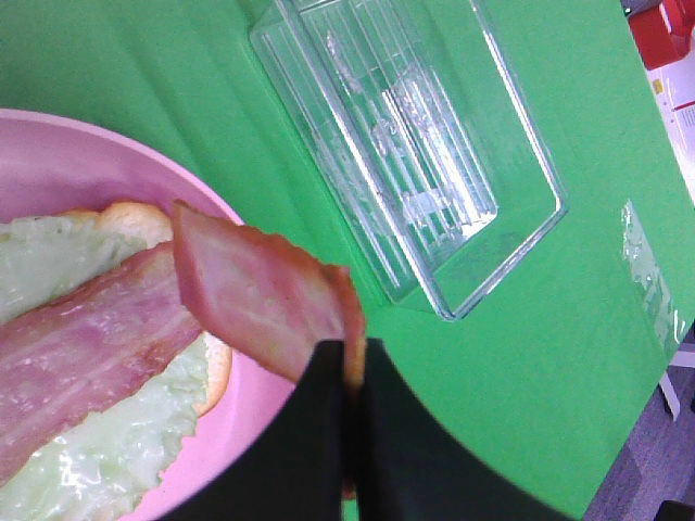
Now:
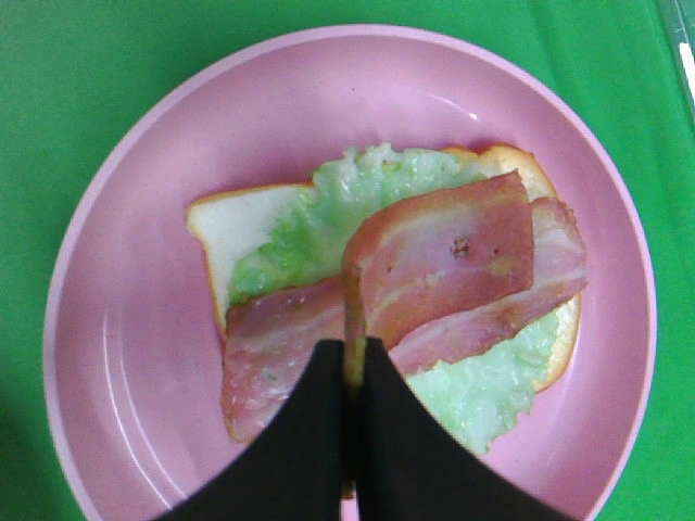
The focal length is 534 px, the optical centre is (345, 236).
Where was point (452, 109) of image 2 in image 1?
[70, 173]
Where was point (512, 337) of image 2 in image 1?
[161, 371]
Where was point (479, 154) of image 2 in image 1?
[100, 212]
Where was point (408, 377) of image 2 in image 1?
[55, 437]
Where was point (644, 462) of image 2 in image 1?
hidden
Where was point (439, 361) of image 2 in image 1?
[89, 413]
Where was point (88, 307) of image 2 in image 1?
out of view
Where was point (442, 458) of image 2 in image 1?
on the gripper
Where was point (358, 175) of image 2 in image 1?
out of view
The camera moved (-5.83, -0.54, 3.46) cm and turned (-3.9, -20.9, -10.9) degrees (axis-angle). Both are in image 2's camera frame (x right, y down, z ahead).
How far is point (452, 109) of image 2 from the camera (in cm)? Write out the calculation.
In image 1: (70, 173)
Lens distortion: small
With the camera's turn undone = (70, 173) rotated by (3.9, 20.9, 10.9) degrees = (301, 115)
Shift in x = 301 - 452 = -151 px
Pixels from centre = 301 - 345 = -44 px
Depth = (focal length * move right - pixels from centre * move ahead) / shift = (534 * (-5.83) - (-44) * 3.46) / (-151) = (-3113.22 - (-152.24)) / (-151) = -2960.98 / (-151) = 19.6 cm
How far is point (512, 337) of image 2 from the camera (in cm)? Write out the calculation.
In image 1: (161, 371)
Lens distortion: small
With the camera's turn undone = (161, 371) rotated by (3.9, 20.9, 10.9) degrees = (346, 309)
Shift in x = 346 - 512 = -166 px
Pixels from centre = 346 - 345 = 1 px
Depth = (focal length * move right - pixels from centre * move ahead) / shift = (534 * (-5.83) - 1 * 3.46) / (-166) = (-3113.22 - 3.46) / (-166) = -3116.68 / (-166) = 18.8 cm
